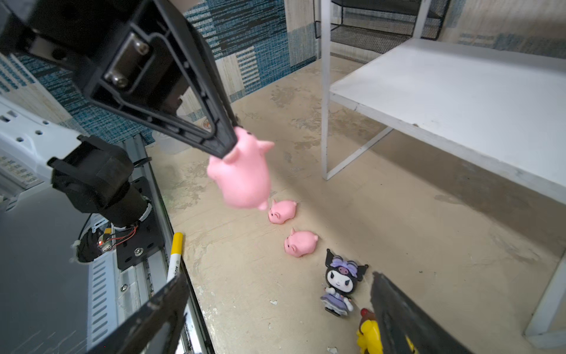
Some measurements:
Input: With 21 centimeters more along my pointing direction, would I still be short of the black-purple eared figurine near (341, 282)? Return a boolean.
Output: false
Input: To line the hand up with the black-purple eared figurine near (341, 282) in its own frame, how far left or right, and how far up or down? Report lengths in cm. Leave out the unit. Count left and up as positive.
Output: (-7.3, -12.1)
